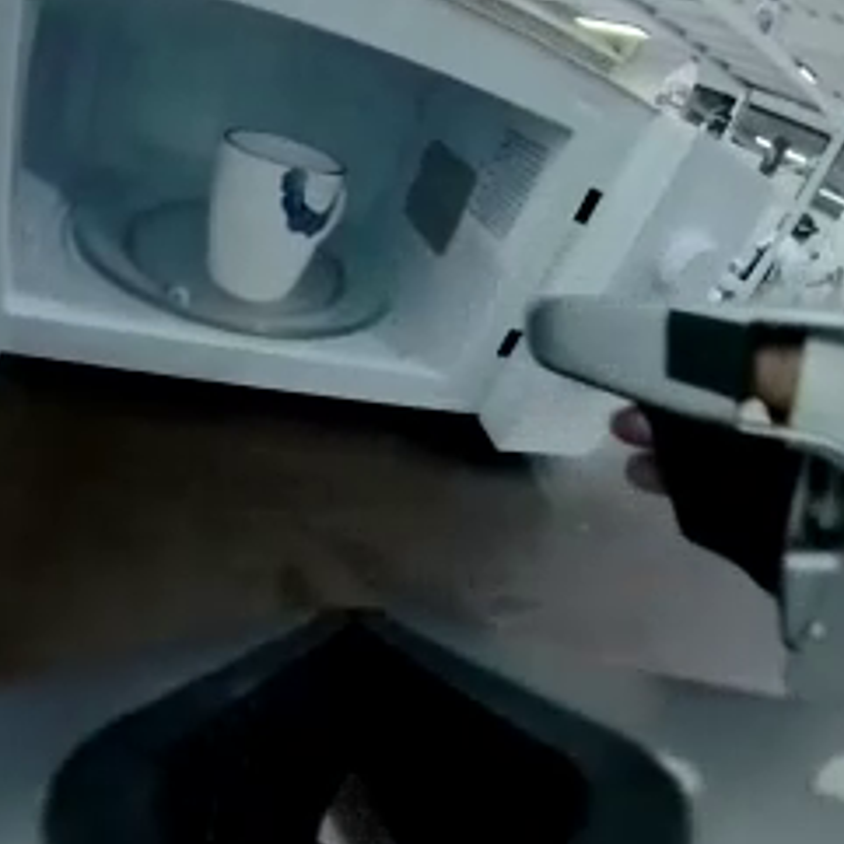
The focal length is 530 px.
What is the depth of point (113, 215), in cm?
35.6
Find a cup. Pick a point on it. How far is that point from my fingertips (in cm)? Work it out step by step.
Where the fingertips would meet: at (386, 604), depth ≈ 11.0 cm
Cup: at (271, 215), depth ≈ 28.0 cm
Forward = object depth - fingertip depth = 28.0 - 11.0 = 17.0 cm
Right of the fingertips ≈ -5.1 cm
Down from the fingertips ≈ -13.3 cm
Total distance = sqrt(forward^2 + right^2 + down^2) = sqrt(17.0^2 + (-5.1)^2 + (-13.3)^2) = 22.2 cm
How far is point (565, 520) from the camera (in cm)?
32.7
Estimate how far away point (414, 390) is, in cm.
33.6
